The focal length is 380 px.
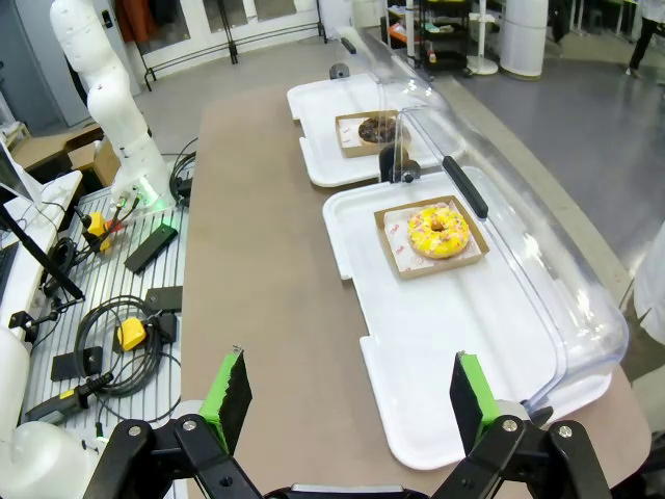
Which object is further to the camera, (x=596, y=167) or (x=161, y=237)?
(x=596, y=167)

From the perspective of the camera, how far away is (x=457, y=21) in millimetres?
2750

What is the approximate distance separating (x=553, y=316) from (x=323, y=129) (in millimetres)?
675

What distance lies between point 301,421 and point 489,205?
33.2 cm

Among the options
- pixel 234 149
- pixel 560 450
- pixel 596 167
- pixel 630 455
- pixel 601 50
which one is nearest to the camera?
pixel 560 450

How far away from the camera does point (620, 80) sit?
273.8 centimetres

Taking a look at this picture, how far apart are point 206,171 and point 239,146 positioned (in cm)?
10.4

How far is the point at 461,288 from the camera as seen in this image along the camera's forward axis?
0.518m

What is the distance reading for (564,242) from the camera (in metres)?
0.335

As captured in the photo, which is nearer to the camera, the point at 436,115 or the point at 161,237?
the point at 436,115

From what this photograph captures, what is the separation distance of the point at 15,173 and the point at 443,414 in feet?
3.570

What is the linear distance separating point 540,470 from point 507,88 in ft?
10.579

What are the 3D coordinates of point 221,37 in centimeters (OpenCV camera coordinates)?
(-120.5, -237.8, 347.4)

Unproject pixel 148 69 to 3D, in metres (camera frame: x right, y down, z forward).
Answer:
(-2.016, -2.058, 3.403)

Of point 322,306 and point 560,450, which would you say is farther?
point 322,306

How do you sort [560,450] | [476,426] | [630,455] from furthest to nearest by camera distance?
[630,455] > [476,426] > [560,450]

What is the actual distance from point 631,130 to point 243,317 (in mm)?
3149

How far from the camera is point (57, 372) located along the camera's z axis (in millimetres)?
654

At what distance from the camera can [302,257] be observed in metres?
0.604

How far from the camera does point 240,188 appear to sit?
2.422 ft

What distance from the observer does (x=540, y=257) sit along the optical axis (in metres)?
0.320

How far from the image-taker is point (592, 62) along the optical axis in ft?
9.822

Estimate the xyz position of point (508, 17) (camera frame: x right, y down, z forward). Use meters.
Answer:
(1.457, -2.008, 2.449)
